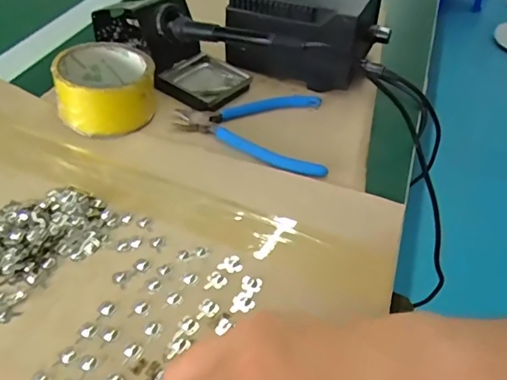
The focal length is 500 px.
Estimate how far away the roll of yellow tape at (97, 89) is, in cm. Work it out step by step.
Edge pixels: (54, 89), (154, 89)
Actual span across the view ≈ 9.1 cm
Span in pixels = 154 - 54 = 100 px
Distance from the camera = focal length × actual span / span in pixels = 500 × 9.1 / 100 = 45.5 cm
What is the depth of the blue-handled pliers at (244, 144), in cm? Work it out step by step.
Edge pixels: (174, 113), (322, 100)
Actual span across the view ≈ 14.1 cm
Span in pixels = √((322 - 174)² + (113 - 100)²) = 149 px
Distance from the camera = focal length × actual span / span in pixels = 500 × 14.1 / 149 = 47.3 cm
